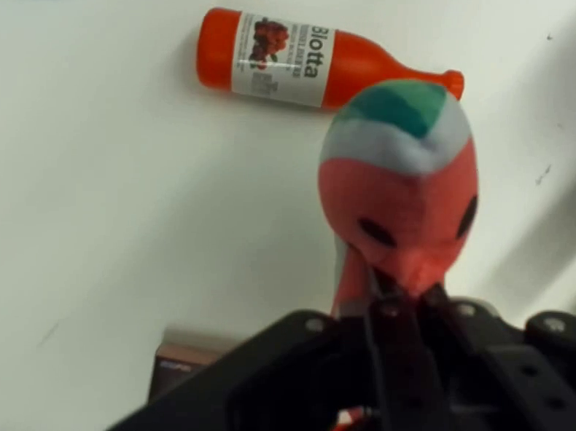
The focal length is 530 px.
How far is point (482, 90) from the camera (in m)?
0.247
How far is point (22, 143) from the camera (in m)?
0.240
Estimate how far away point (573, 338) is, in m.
0.114
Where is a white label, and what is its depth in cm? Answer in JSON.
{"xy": [283, 49], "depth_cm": 21.2}
